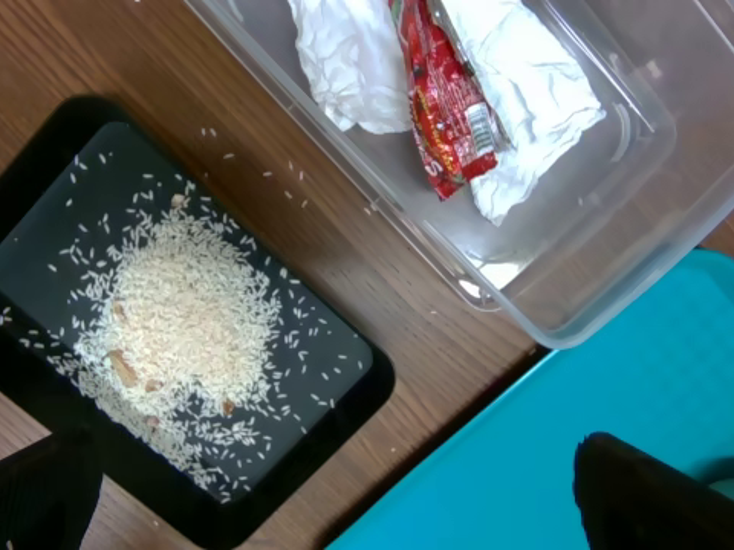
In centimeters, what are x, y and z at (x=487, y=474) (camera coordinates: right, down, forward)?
(9.3, 15.6, 39.1)

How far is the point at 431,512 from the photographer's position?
39.1 cm

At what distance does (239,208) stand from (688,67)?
11.56 inches

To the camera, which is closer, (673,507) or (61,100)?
(673,507)

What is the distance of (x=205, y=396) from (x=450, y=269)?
0.200 m

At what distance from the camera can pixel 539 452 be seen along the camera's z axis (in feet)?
1.289

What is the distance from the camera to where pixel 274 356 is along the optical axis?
0.355 meters

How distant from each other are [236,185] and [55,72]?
0.138 m

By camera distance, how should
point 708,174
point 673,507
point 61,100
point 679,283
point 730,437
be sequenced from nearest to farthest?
point 673,507 → point 708,174 → point 61,100 → point 679,283 → point 730,437

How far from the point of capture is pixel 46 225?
0.326m

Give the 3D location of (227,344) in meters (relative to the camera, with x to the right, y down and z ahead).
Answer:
(-0.100, 0.050, 0.350)

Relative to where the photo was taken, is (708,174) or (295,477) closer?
(708,174)

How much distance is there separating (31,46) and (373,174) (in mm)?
240

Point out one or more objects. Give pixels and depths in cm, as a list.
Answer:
- crumpled napkin [522,92]: 32.2 cm
- red wrapper [439,106]: 31.4 cm

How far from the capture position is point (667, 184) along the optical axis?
1.148ft

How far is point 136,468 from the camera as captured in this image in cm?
34.9

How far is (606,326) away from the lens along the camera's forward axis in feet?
1.254

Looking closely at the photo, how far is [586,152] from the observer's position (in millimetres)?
358
